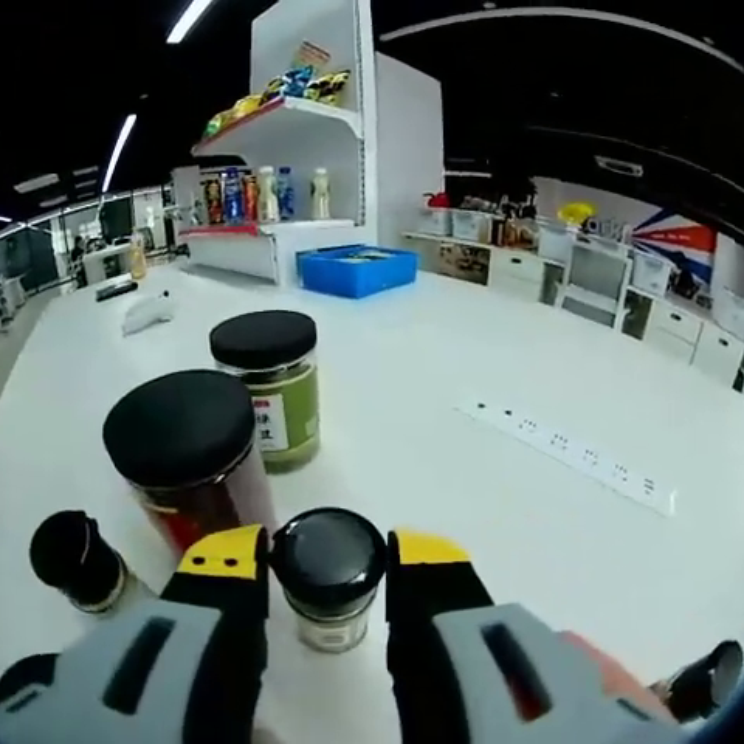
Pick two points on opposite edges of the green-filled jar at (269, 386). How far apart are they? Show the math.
Actual span ≈ 14.0 cm
Endpoints: (260, 311), (280, 471)
Apparent span = √((280 − 260)² + (471 − 311)²) = 161 px
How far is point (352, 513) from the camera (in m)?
0.11
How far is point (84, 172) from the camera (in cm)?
397.4
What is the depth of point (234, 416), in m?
0.15
